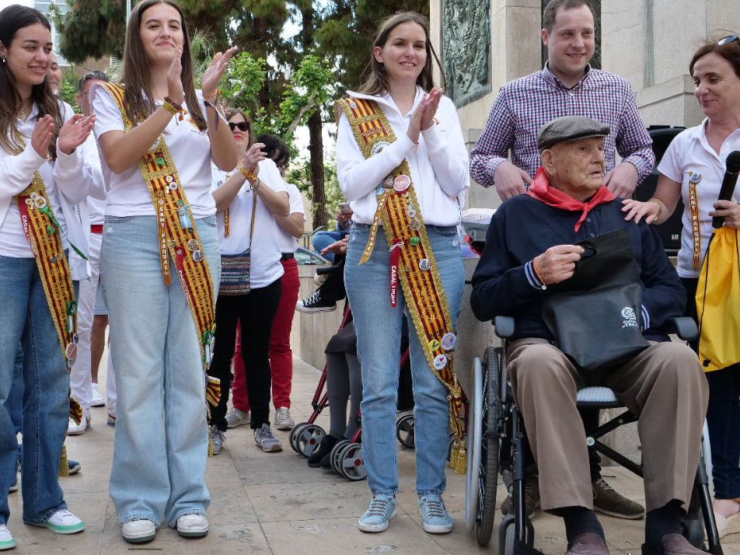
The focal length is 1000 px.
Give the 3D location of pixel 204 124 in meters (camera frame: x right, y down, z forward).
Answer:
(-0.69, -0.64, 4.25)

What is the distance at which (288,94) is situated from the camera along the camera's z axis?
23376 millimetres

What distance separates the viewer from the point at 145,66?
13.9ft

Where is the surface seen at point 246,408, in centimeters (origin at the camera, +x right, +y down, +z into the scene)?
(-88, 94, 725)

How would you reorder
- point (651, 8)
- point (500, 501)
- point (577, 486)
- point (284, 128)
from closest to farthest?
1. point (577, 486)
2. point (500, 501)
3. point (651, 8)
4. point (284, 128)

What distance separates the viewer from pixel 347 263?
4400 millimetres

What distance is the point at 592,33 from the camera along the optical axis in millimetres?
4436

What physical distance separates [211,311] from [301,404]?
4190mm

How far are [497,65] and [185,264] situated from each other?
609cm

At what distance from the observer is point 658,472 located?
10.7 feet

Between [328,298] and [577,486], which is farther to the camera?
[328,298]

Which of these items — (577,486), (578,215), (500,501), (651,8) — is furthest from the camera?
(651,8)

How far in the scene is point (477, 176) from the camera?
464 centimetres

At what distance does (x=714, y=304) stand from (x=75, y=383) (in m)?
4.50

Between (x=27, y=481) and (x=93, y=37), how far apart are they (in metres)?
28.6

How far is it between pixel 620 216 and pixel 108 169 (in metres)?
2.10

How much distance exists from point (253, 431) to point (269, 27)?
21938 mm

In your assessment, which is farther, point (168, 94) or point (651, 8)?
point (651, 8)

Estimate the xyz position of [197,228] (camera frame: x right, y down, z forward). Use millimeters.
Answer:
(-717, -205, 4193)

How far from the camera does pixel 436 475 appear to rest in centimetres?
428

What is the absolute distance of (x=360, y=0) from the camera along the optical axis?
2519 cm

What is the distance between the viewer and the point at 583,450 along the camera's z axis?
10.9 feet

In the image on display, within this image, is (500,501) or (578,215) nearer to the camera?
(578,215)
